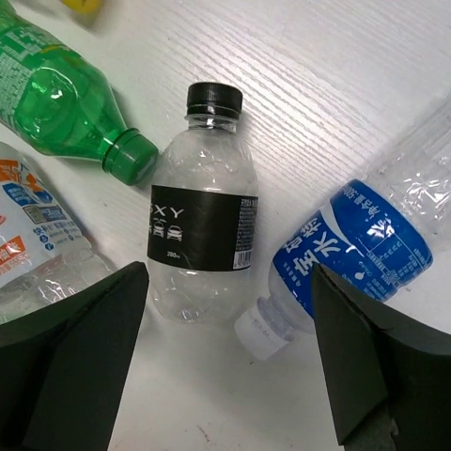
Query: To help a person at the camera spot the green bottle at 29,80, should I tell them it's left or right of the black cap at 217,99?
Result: left
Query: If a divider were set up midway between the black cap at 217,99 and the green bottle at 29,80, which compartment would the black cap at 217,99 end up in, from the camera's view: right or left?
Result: right
